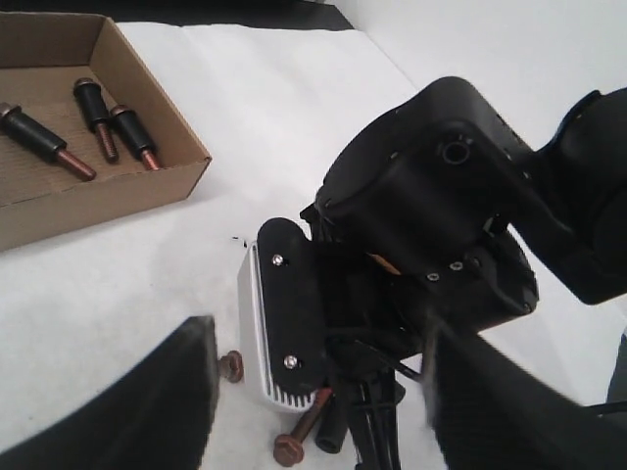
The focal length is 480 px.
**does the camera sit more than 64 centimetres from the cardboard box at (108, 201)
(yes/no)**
no

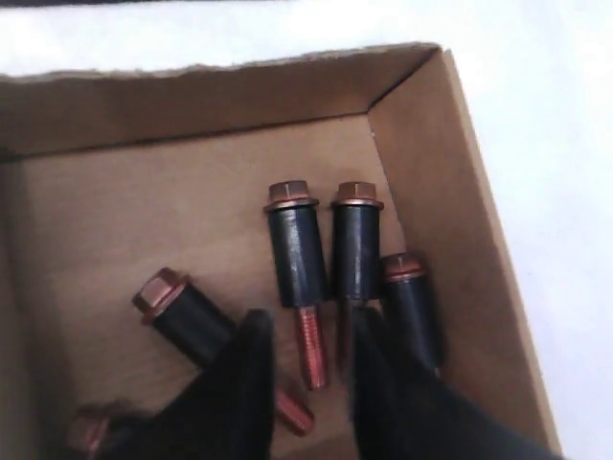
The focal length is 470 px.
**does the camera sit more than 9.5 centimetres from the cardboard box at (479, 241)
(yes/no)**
yes

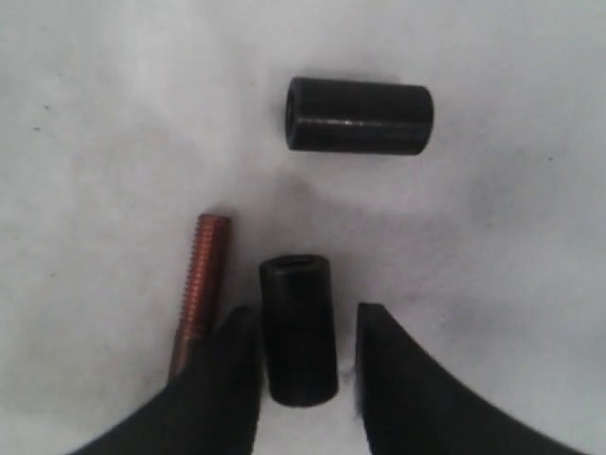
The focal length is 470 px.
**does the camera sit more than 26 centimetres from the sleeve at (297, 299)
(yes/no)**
no

